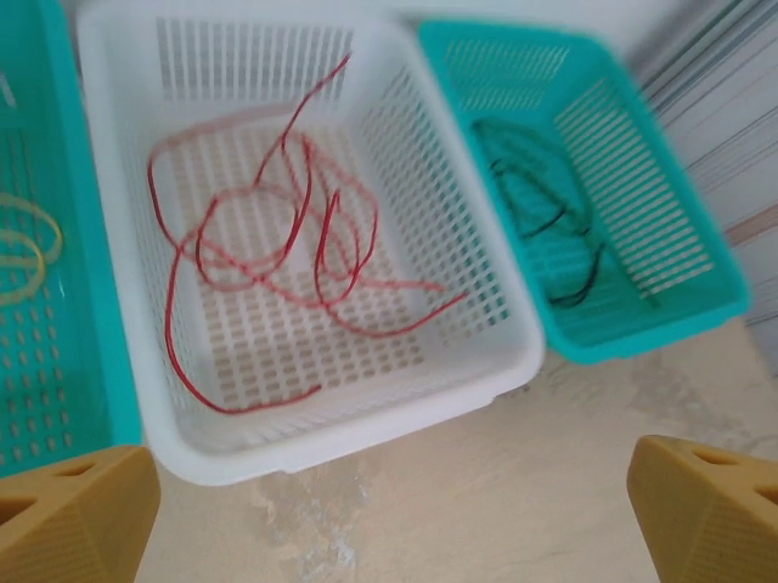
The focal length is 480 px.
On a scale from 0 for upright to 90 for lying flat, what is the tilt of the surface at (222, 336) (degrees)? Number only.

89

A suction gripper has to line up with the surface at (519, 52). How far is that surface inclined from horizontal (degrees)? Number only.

75

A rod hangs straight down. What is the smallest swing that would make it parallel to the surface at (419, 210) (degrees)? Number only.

16

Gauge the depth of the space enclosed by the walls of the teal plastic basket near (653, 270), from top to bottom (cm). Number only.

10.2

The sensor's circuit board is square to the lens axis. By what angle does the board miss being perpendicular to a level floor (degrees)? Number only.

60

